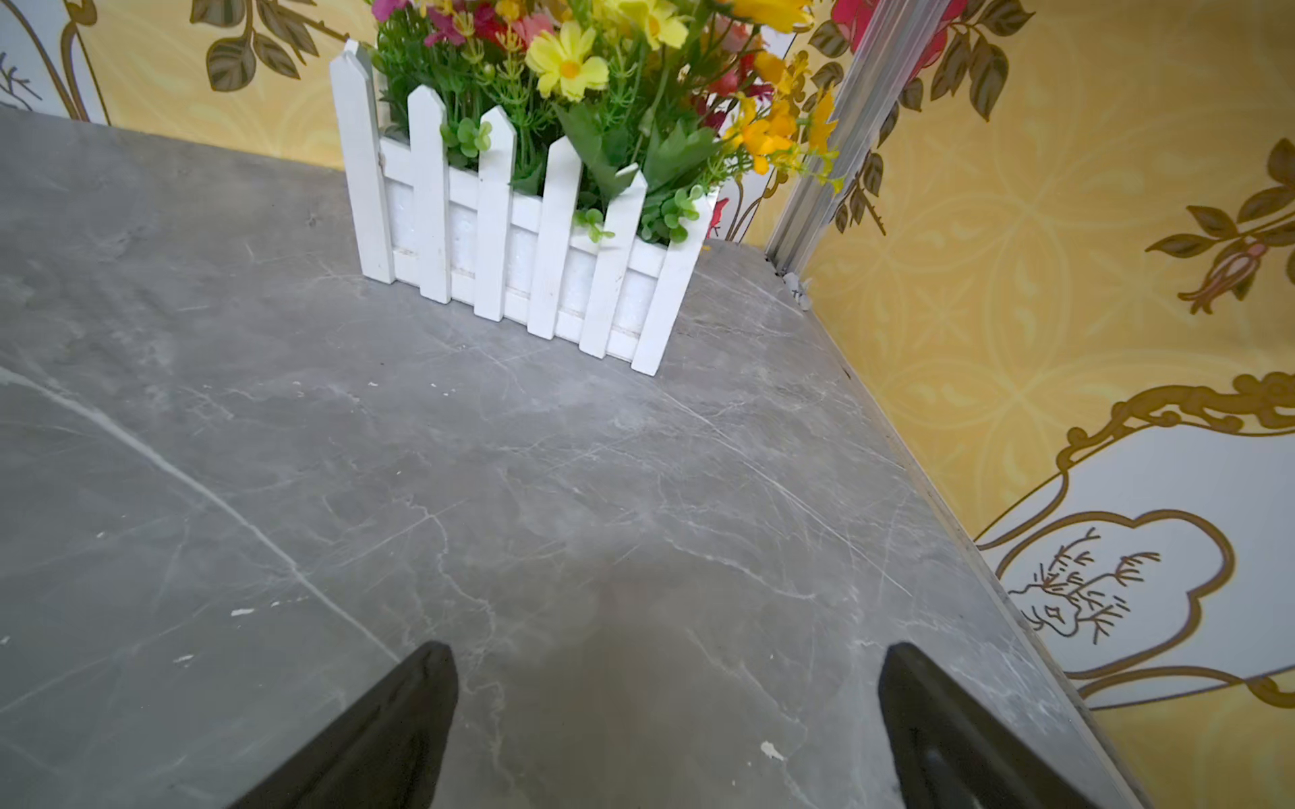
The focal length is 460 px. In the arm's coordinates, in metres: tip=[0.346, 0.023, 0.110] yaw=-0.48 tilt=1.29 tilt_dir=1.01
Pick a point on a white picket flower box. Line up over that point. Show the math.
White picket flower box: at (487, 245)
Spot straight below the gripper: (574, 775)
Error right in the picture: about -0.098 m
Error up in the picture: about 0.229 m
Picture right, in the arm's axes = (cos(yaw), sin(yaw)) = (cos(-0.48), sin(-0.48)) = (0.887, -0.462)
Picture up, in the arm's axes = (-sin(yaw), cos(yaw)) = (0.462, 0.887)
Move = error right * picture right + error up * picture up = -0.098 * (0.887, -0.462) + 0.229 * (0.462, 0.887) = (0.019, 0.248) m
Goal = tip + move = (0.346, 0.023) + (0.019, 0.248) = (0.365, 0.271) m
Length of the move = sqrt(0.019^2 + 0.248^2) = 0.249 m
Lined up to begin with (within 0.02 m)? 0.249 >= 0.02, so no
